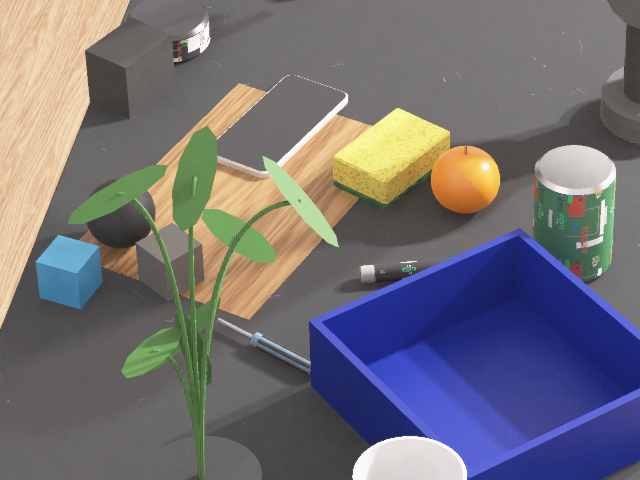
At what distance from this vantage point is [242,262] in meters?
2.545

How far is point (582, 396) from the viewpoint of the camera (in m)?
2.384

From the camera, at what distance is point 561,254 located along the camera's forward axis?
248.7 centimetres

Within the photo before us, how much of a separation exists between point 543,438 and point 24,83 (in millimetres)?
1760

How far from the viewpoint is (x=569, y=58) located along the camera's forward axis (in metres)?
2.794

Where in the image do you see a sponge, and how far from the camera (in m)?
[390,158], 2.606 m

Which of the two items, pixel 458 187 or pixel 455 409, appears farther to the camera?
pixel 458 187

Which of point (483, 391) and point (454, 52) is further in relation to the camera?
point (454, 52)

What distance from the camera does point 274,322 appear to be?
2.477 meters

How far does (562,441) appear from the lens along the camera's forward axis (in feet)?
7.370

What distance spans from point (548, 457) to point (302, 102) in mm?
614

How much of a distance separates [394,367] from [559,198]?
0.215m

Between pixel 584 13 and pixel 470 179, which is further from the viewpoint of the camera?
pixel 584 13

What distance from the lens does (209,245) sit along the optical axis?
2.567 meters

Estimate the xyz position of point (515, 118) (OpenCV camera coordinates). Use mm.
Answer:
(196, -122, 2714)

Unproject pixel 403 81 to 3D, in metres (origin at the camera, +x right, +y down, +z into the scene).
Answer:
(0.085, -0.162, 2.769)

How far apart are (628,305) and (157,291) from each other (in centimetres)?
43.4

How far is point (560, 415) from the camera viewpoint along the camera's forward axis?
236.6cm
